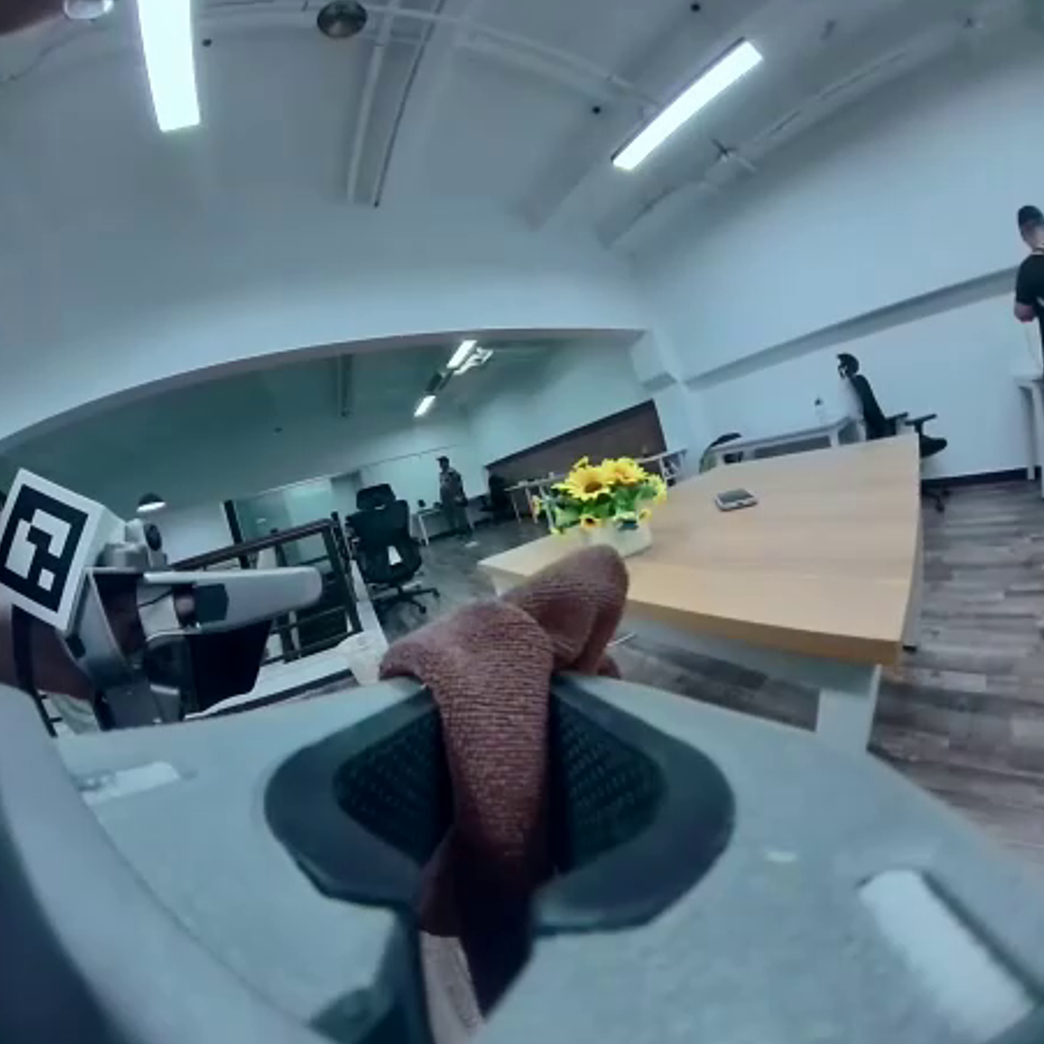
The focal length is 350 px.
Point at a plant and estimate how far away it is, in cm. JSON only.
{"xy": [614, 491], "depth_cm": 55.2}
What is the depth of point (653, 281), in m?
3.350
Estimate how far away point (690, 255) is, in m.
2.897
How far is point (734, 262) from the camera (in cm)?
257.6
